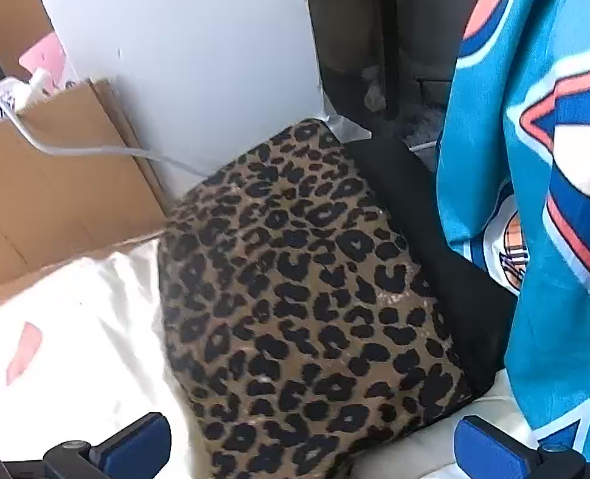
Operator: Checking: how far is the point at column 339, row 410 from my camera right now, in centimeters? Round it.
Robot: 29 centimeters
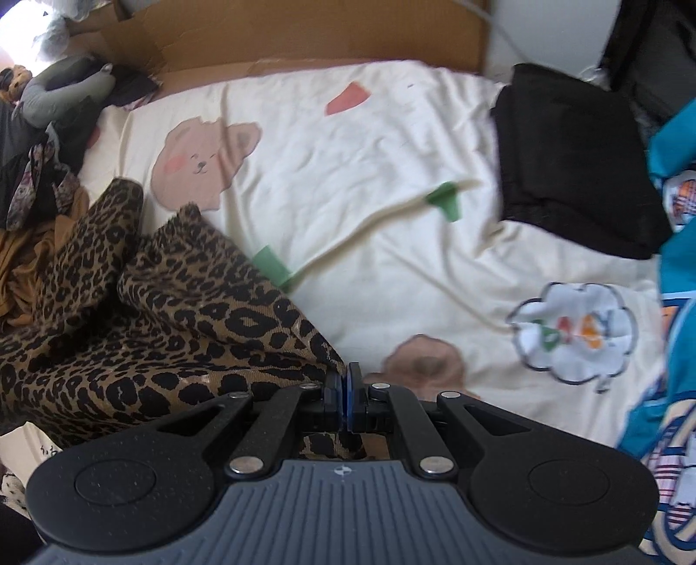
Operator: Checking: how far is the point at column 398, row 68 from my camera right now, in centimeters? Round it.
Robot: 42 centimeters
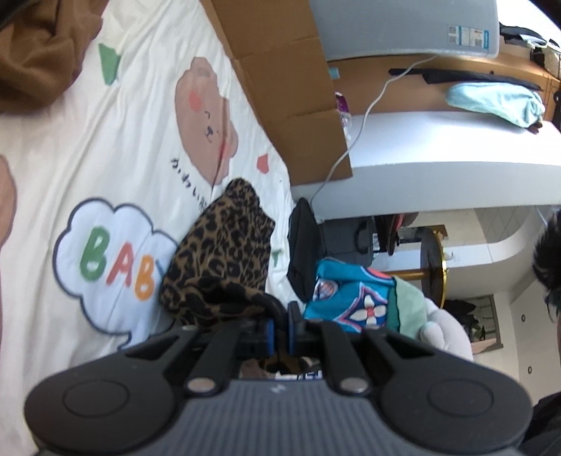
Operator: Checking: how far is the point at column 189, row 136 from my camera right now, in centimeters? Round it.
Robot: 33 centimeters
